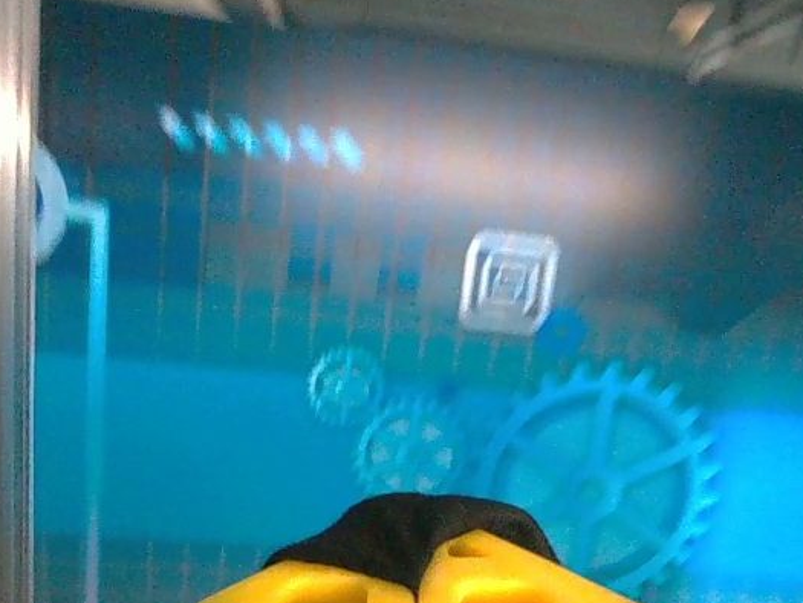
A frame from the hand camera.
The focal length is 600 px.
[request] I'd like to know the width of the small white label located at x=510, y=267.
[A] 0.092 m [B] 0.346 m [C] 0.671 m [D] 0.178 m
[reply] A
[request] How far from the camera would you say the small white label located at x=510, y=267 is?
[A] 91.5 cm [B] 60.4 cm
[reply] B
